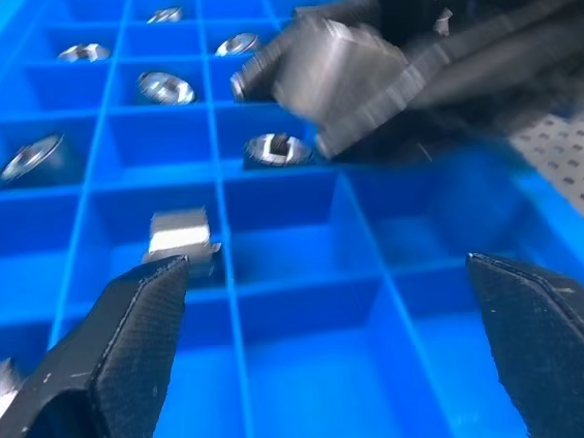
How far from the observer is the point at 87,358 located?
0.060m

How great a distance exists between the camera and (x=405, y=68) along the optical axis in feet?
0.336

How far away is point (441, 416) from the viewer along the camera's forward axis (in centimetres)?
10.7

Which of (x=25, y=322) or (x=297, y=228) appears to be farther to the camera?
(x=297, y=228)

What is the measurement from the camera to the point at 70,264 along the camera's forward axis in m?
0.130

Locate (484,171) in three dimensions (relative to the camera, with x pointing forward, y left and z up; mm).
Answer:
(165, -78, 19)

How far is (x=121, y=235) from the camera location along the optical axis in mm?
165

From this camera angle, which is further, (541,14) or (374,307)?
(374,307)

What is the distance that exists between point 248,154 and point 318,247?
5.6 centimetres

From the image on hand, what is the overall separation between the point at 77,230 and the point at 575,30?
0.533 feet

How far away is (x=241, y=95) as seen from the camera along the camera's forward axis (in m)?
0.125

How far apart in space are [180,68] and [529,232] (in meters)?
0.194

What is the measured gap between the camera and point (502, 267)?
0.297 ft

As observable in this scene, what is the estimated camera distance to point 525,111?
0.120m

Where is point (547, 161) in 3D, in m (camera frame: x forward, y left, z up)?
(0.265, -0.167, 0.038)

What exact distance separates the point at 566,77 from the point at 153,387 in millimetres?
132

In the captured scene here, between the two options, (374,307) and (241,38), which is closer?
(374,307)

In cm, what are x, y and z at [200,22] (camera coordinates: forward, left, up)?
(26.4, 6.0, 12.9)

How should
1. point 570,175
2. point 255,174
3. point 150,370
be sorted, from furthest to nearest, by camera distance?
1. point 570,175
2. point 255,174
3. point 150,370

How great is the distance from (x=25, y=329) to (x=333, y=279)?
96mm

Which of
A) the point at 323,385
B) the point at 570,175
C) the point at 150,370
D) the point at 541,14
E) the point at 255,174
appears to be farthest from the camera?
the point at 570,175

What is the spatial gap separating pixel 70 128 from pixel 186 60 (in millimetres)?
77

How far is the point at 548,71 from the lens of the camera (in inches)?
4.24
